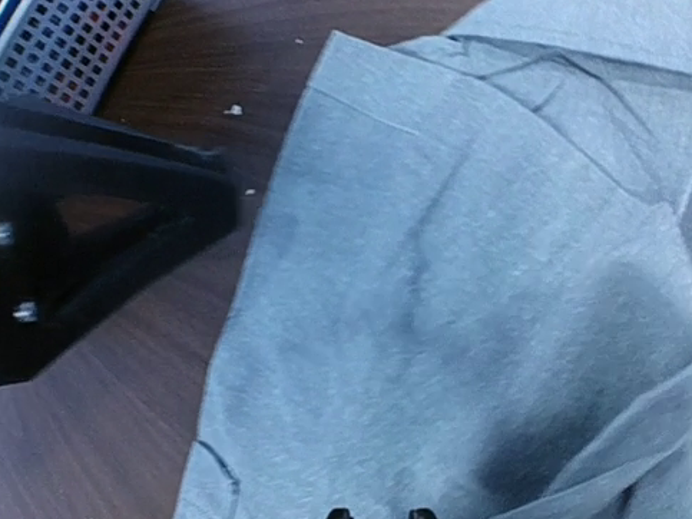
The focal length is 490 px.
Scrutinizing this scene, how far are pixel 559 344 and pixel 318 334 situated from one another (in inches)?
3.01

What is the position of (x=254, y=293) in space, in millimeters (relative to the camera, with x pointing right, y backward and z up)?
(-33, -175, -12)

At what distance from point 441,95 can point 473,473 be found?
0.387ft

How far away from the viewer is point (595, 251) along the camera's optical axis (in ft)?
0.383

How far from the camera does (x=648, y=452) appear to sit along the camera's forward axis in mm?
93

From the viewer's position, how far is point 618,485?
0.096 metres

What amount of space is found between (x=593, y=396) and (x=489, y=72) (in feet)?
0.346

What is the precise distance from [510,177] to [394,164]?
41 millimetres

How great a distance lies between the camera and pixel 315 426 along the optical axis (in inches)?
5.86

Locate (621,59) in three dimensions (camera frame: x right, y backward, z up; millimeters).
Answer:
(82, -122, 61)

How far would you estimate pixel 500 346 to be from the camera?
0.413 feet

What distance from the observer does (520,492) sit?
0.109 meters

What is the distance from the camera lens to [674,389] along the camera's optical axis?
9.2 centimetres

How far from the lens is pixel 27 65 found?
263 millimetres

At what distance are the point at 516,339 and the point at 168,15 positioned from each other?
35.1 centimetres

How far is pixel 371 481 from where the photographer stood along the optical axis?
13.5 cm

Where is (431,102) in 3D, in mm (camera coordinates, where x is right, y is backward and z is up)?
(28, -156, 53)

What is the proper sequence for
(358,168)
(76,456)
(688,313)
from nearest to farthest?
(688,313) < (358,168) < (76,456)

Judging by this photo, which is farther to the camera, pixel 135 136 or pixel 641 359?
pixel 135 136

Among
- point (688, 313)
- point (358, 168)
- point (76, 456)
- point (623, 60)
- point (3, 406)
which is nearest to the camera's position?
point (688, 313)

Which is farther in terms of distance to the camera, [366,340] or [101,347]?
[101,347]

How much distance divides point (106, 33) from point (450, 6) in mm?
268

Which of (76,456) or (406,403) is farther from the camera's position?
(76,456)
